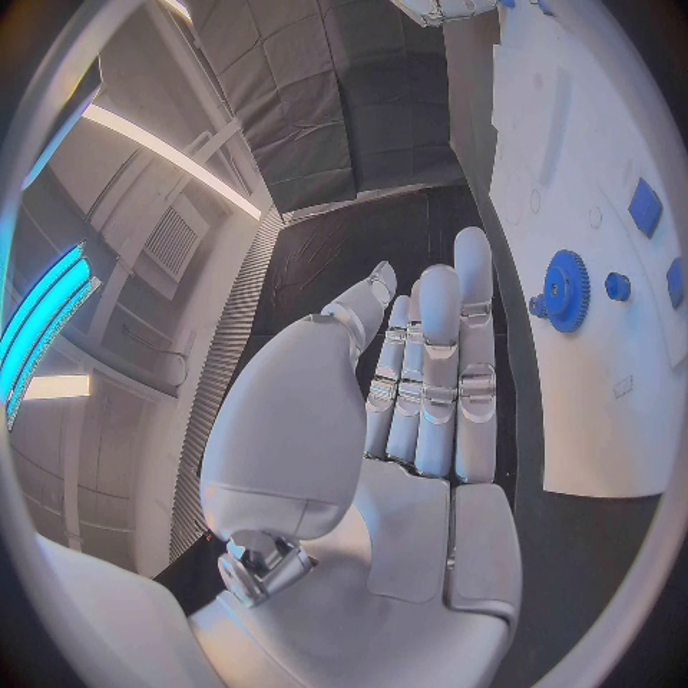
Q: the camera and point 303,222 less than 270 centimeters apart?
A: yep
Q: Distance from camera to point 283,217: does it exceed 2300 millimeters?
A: nope
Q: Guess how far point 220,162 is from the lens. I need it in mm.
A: 1636 millimeters
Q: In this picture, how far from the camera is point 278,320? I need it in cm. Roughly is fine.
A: 100 centimeters
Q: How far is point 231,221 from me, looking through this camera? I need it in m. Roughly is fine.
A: 1.88 meters
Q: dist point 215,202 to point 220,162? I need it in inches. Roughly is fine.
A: 17 inches
